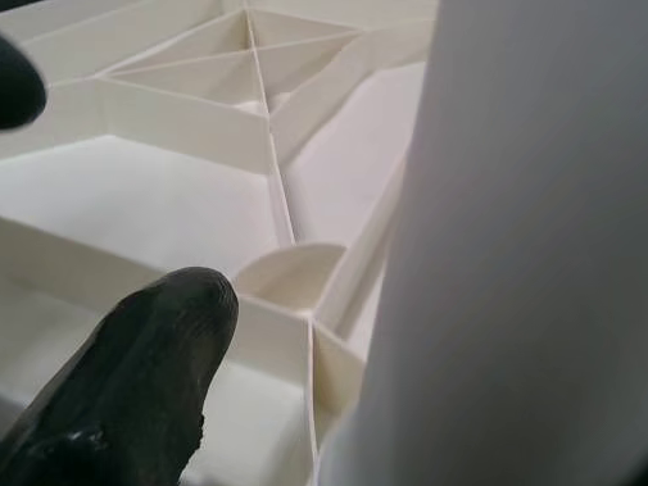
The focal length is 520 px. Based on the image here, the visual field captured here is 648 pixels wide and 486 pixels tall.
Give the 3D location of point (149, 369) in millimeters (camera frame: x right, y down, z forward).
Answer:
(-22, 16, 65)

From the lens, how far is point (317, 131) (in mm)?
282

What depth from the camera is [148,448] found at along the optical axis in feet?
0.205

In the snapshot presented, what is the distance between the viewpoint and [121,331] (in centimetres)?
7.0

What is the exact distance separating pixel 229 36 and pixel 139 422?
35.8 cm

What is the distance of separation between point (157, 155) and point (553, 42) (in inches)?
9.05

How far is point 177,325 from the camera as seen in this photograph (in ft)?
0.242

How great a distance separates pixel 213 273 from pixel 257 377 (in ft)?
0.177

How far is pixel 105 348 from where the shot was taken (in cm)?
6.7

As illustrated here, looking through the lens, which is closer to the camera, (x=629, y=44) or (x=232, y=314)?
(x=629, y=44)

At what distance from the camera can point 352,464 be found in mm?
77

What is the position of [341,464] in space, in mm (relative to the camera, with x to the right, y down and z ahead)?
(3, 34, 79)

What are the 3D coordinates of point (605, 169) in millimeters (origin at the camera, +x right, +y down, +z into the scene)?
(27, -7, 48)

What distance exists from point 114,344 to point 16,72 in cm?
6.4

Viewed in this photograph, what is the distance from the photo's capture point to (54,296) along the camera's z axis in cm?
15.7

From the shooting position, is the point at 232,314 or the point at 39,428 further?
the point at 232,314

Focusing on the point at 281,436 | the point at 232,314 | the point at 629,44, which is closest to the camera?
the point at 629,44

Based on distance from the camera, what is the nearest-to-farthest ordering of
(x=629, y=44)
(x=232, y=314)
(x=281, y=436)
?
(x=629, y=44)
(x=232, y=314)
(x=281, y=436)

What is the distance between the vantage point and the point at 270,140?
23.9 cm

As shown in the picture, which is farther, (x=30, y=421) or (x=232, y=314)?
(x=232, y=314)

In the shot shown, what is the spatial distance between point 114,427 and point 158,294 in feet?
0.079

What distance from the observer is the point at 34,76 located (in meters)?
0.103
